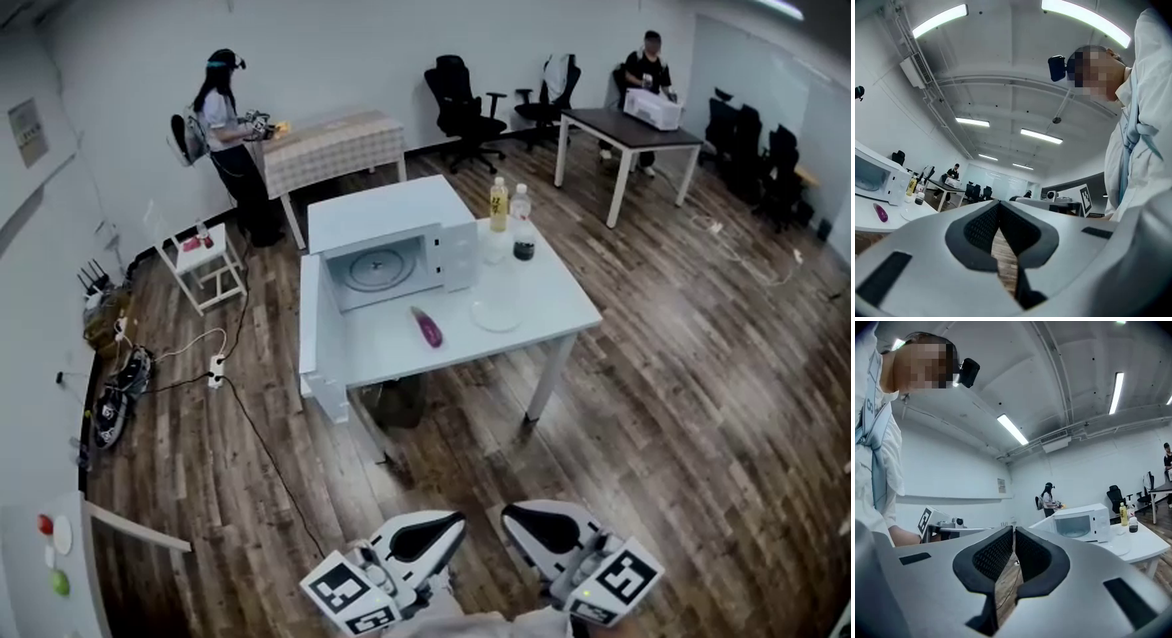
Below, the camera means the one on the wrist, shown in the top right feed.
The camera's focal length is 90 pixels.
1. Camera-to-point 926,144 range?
Roughly 8.6ft from the viewpoint.
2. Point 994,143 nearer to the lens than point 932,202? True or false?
False.
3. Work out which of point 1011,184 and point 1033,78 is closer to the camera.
Point 1033,78 is nearer the lens.
